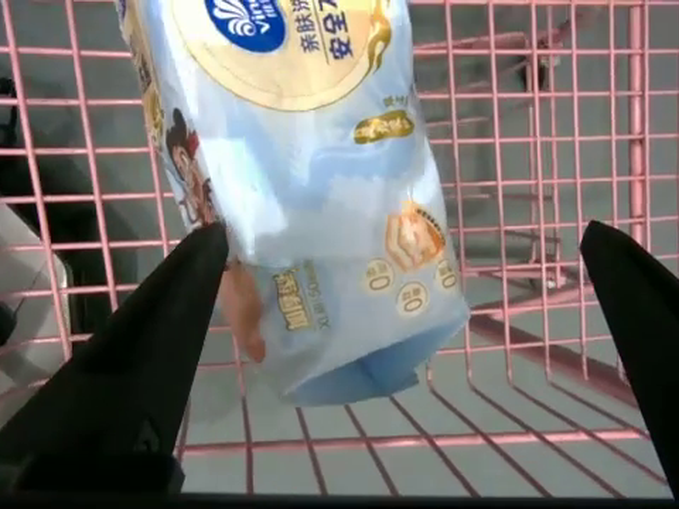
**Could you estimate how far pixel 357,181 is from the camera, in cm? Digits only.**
14.3

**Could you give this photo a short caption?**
A light blue plastic pack sits in a pink wire basket between two black gripper fingers.

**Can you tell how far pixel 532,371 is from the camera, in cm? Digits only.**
87.4

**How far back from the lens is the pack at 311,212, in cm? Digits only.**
14.1

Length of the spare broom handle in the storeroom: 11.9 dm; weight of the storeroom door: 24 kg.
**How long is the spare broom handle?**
11.9 dm

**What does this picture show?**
It shows a shiny pale blue package with Chinese lettering and a cartoon figure, lying in a pink wire basket with dark gripper fingers on either side.

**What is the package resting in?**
It is resting in a pink metal wire basket or cart.

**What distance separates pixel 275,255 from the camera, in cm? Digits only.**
14.1

